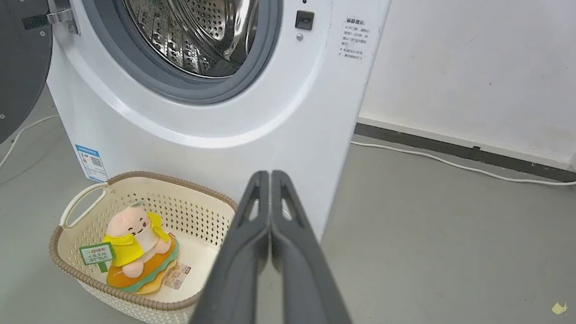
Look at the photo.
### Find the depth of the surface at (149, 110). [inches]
Approx. 22.4 inches

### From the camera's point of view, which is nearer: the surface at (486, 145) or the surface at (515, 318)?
The surface at (515, 318)

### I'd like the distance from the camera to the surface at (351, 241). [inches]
Approx. 29.1 inches

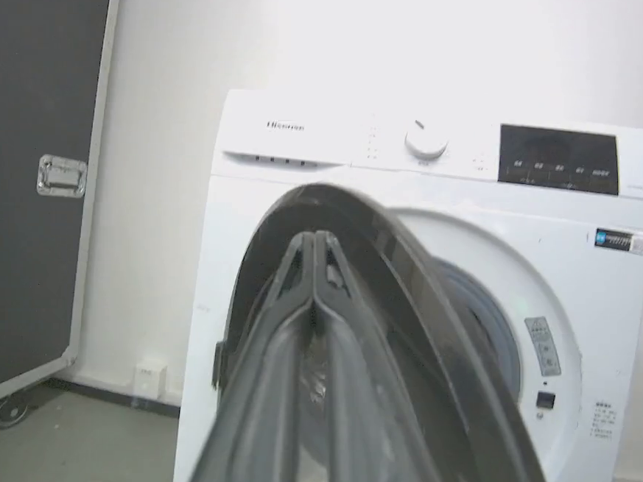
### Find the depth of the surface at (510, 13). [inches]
Approx. 36.0 inches

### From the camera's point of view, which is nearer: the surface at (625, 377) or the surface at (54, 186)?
The surface at (625, 377)

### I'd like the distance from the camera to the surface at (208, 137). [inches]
Approx. 42.3 inches

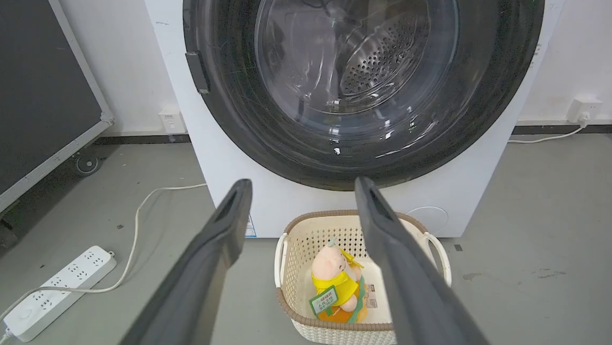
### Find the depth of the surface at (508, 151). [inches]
Approx. 38.0 inches

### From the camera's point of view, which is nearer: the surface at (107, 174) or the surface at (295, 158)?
The surface at (295, 158)

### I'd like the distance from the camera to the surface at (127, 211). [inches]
Approx. 34.1 inches

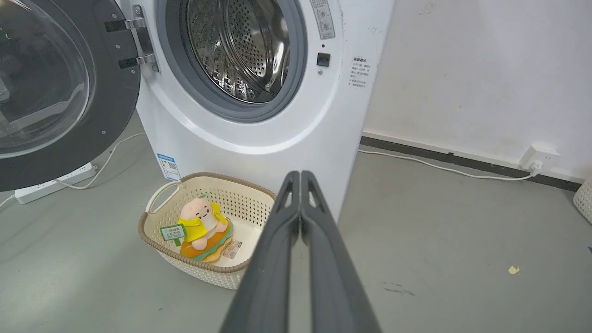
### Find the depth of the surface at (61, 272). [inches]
Approx. 21.9 inches

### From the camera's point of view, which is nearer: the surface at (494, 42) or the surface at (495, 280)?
The surface at (495, 280)

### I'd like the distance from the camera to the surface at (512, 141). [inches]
Approx. 33.1 inches

